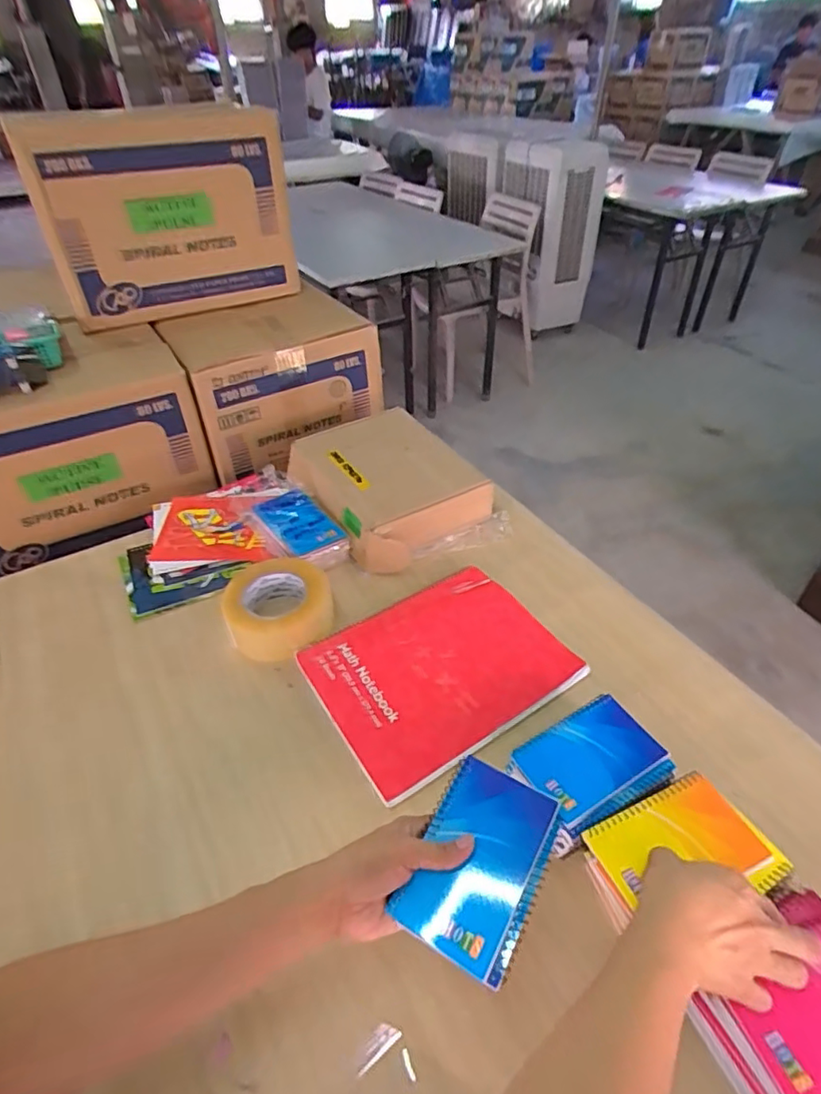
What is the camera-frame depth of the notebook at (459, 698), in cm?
66.9
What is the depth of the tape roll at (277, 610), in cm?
72.0
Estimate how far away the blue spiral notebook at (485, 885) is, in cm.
43.7
